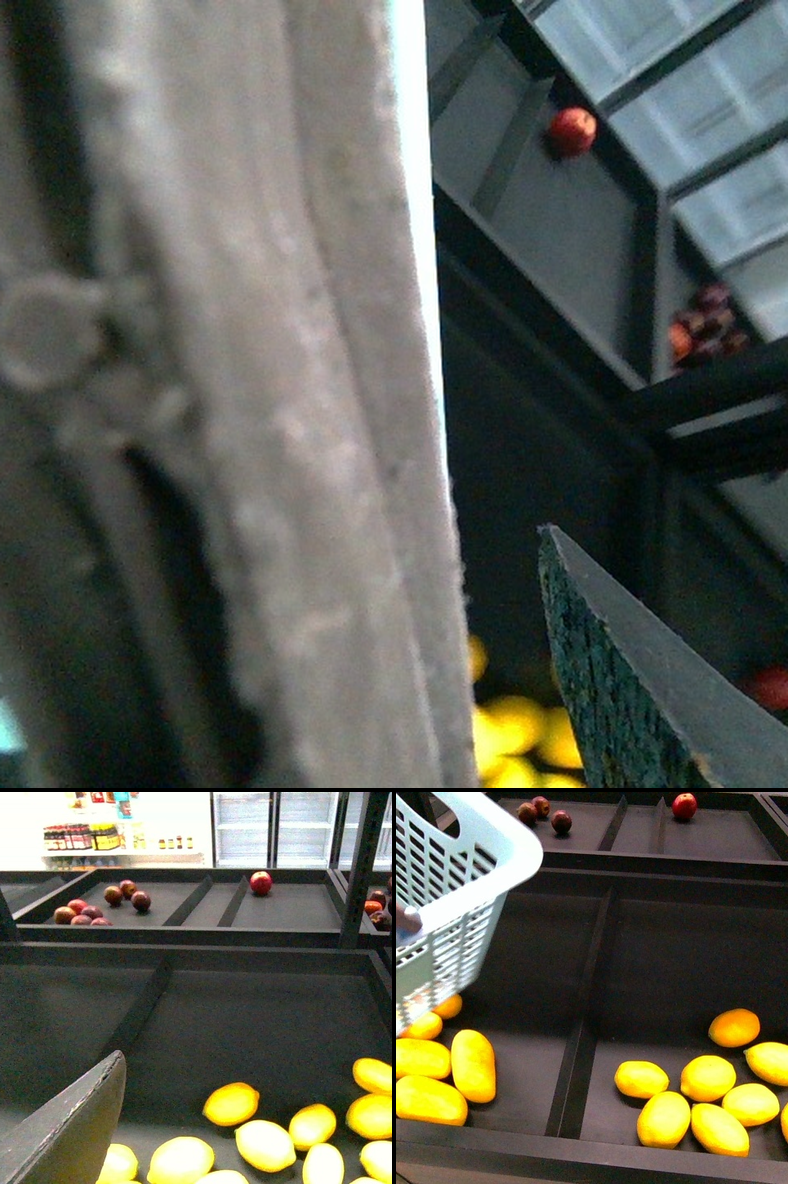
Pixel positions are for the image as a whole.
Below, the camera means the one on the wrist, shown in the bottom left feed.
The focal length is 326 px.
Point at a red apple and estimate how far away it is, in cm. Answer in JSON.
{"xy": [260, 882], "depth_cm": 146.7}
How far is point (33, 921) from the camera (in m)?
1.208
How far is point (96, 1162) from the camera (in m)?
0.081
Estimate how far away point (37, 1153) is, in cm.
6.2
